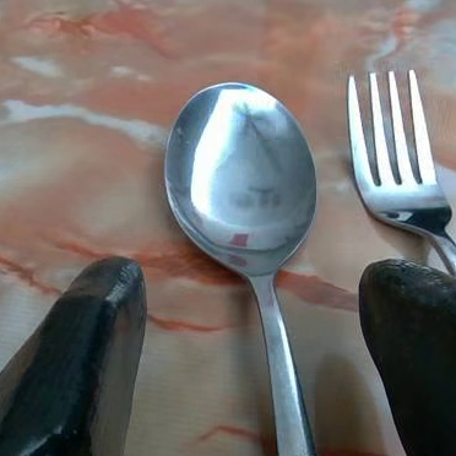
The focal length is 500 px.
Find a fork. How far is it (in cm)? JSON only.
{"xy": [413, 204], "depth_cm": 13.6}
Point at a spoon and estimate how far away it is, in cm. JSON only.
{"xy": [239, 163], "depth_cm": 12.9}
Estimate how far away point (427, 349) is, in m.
0.076
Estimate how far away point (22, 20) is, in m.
0.218
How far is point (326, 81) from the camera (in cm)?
18.1
